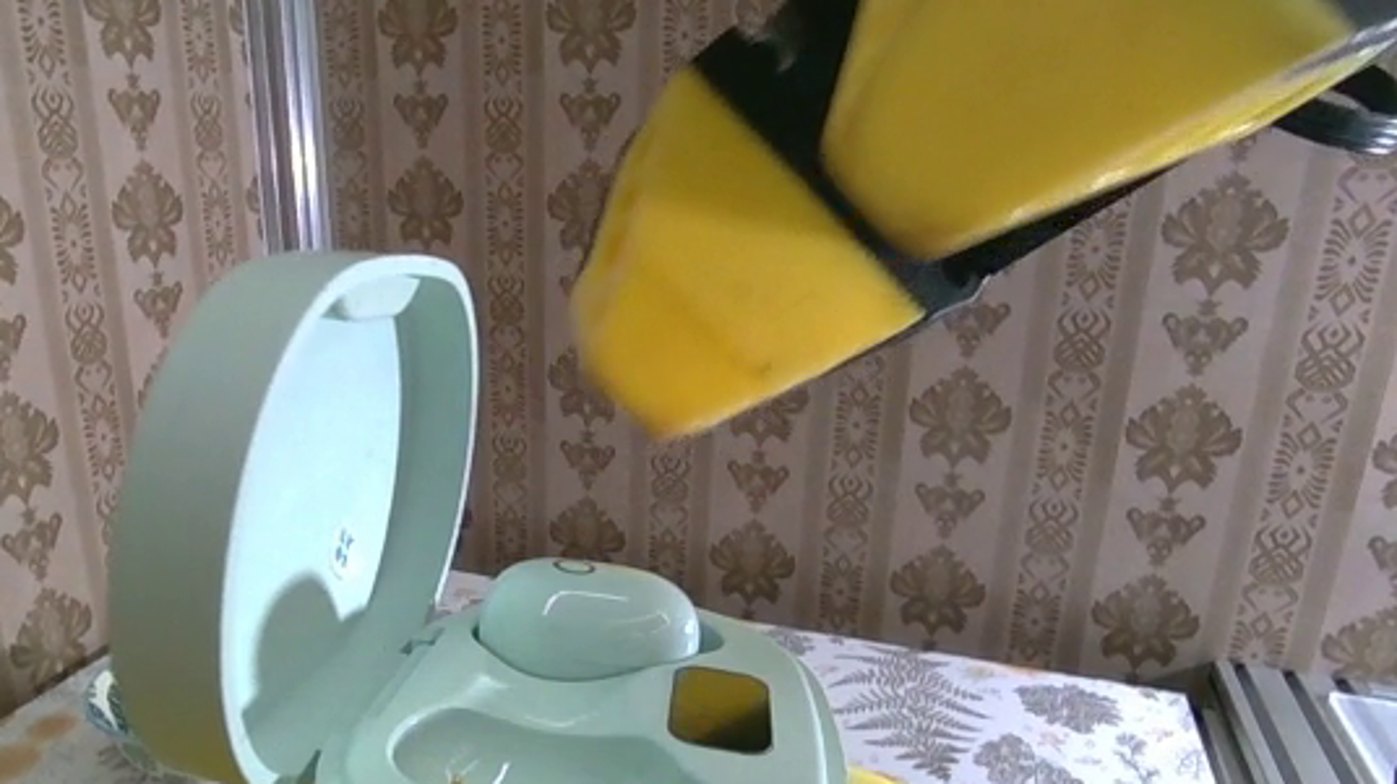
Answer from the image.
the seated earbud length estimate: 0.020 meters
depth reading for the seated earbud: 0.094 meters
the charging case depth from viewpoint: 0.076 meters
